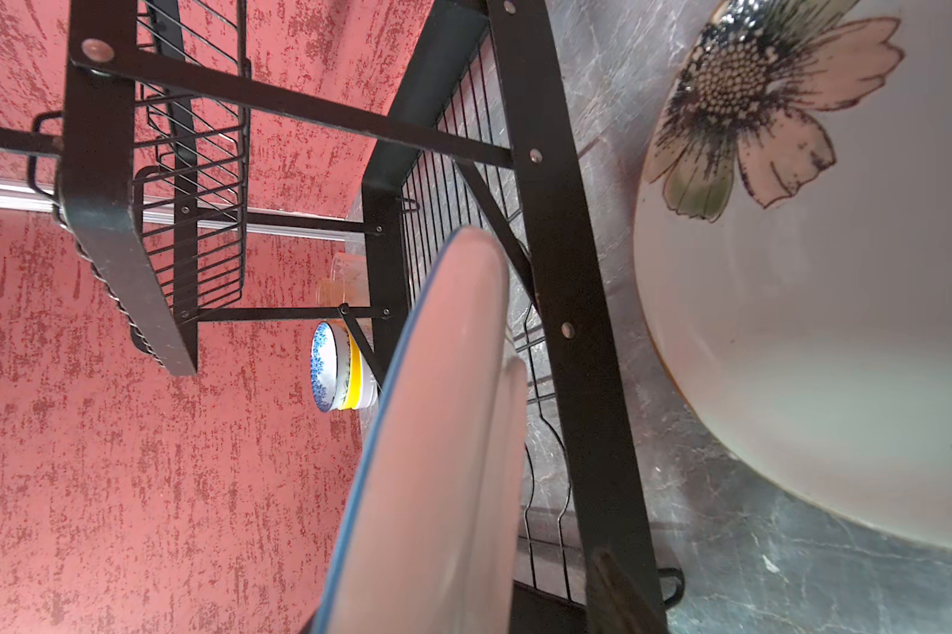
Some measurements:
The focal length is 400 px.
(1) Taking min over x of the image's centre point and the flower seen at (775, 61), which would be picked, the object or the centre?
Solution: the centre
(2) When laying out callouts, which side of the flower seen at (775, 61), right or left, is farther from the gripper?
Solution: right
